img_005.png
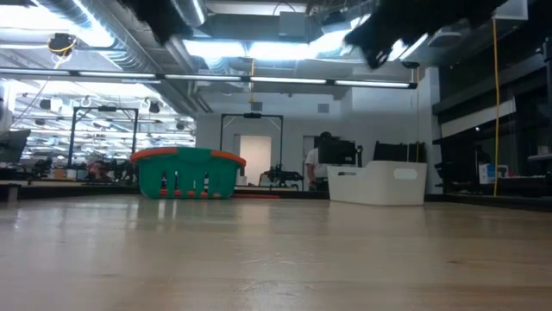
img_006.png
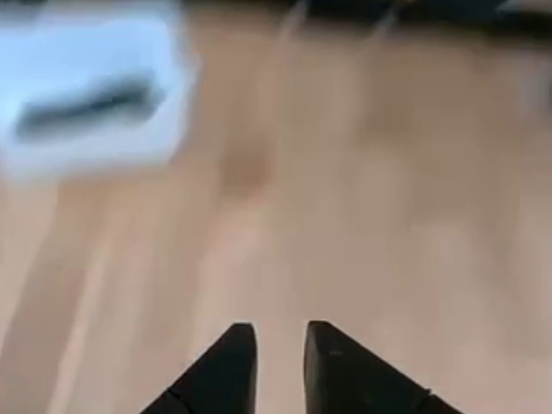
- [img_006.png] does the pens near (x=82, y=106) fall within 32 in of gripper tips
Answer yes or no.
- Yes
